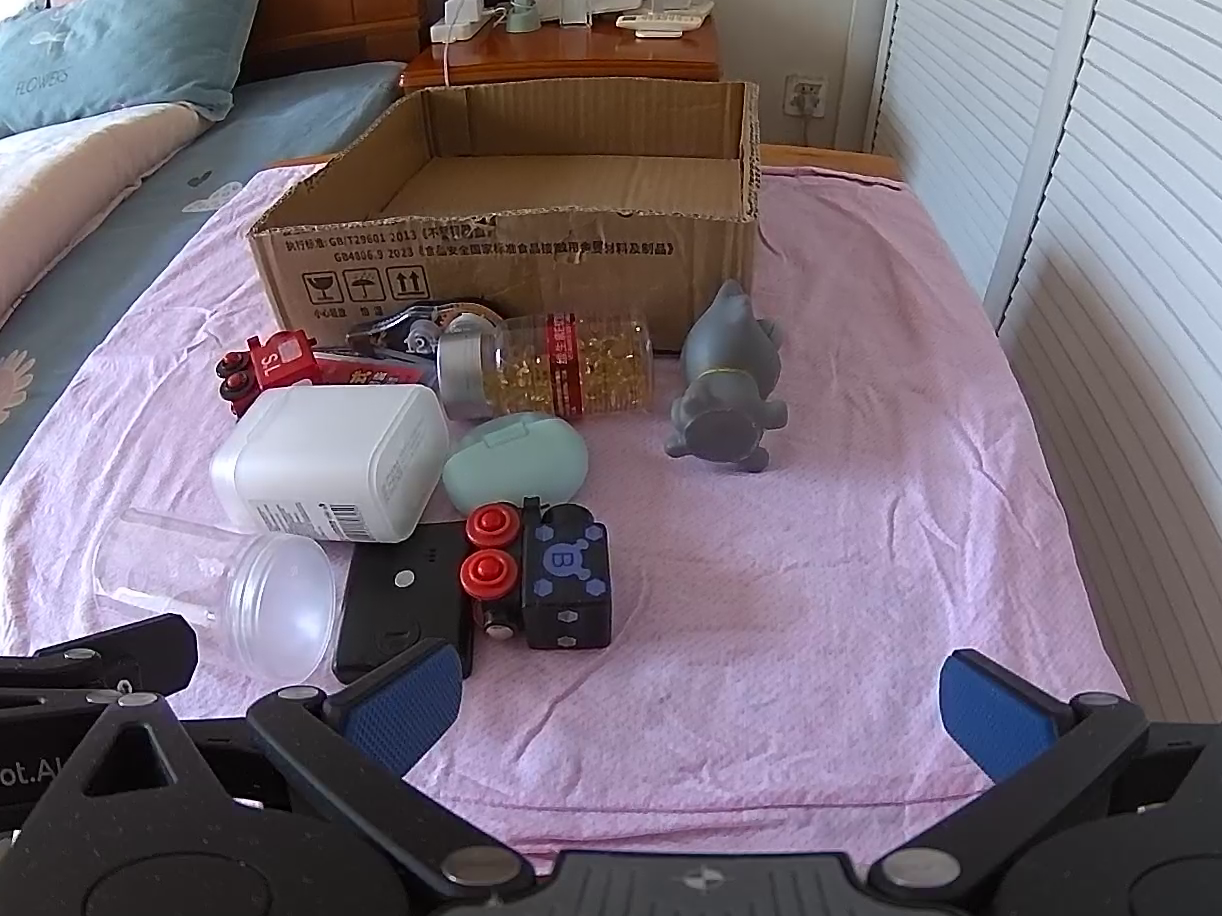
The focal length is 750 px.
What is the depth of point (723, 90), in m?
0.481
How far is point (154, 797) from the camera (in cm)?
5.5
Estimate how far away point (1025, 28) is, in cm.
68.5
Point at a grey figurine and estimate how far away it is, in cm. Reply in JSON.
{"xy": [725, 408], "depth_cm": 28.6}
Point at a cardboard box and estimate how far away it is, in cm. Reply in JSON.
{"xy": [603, 236], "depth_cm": 31.1}
